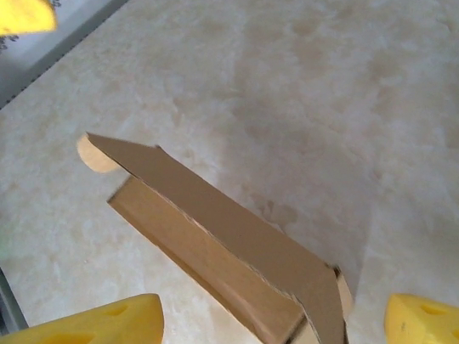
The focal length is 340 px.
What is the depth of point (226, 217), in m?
0.172
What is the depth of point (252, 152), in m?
0.394
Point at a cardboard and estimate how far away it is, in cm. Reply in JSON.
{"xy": [270, 306], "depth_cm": 16.6}
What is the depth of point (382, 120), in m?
0.369
